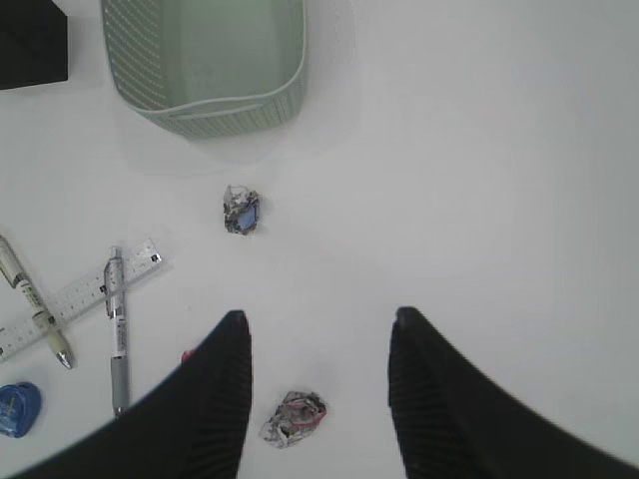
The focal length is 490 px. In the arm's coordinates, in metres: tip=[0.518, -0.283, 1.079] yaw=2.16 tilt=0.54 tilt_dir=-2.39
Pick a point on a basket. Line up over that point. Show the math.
Basket: pixel (203, 67)
Where the gripper would land: (343, 287)
Gap right in the image ≈ -0.132 m
Gap up in the image ≈ 0.209 m
Image right, in the arm's axes = (cos(yaw), sin(yaw)) = (cos(2.16), sin(2.16)) = (-0.556, 0.831)
Image up, in the arm's axes = (-sin(yaw), cos(yaw)) = (-0.831, -0.556)
Move = gap right × image right + gap up × image up = -0.132 × (-0.556, 0.831) + 0.209 × (-0.831, -0.556) = (-0.100, -0.226) m
Goal = tip + move = (0.518, -0.283) + (-0.100, -0.226) = (0.418, -0.509) m
Distance to move = √((-0.100)² + (-0.226)²) = 0.247 m
Already lined up (within 0.02 m)? 0.247 ≥ 0.02, so no
